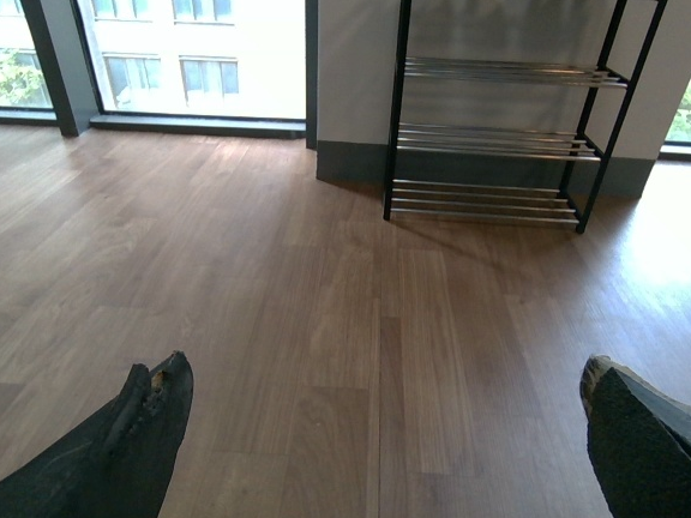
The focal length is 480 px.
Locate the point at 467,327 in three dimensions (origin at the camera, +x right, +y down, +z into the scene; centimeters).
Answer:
(21.3, 12.1, 84.0)

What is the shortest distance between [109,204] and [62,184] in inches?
8.86

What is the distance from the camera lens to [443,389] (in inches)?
28.53

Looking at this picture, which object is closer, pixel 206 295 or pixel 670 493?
pixel 670 493

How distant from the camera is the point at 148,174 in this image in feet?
4.551

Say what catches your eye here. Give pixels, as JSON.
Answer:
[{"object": "shoe rack", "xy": [502, 100]}]

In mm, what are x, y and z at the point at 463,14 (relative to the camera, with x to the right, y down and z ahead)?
(258, -533, 1053)

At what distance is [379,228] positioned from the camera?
1127 mm

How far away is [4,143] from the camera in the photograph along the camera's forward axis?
1.606 metres

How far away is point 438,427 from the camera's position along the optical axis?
669 mm

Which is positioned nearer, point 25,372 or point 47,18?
point 25,372

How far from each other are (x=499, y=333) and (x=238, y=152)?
1.047m

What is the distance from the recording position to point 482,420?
679 millimetres

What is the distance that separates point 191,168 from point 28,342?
767mm

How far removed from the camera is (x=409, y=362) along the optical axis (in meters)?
0.768

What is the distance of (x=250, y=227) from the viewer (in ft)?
3.709

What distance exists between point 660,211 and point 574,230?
0.909ft

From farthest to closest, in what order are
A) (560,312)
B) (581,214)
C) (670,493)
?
(581,214) > (560,312) > (670,493)
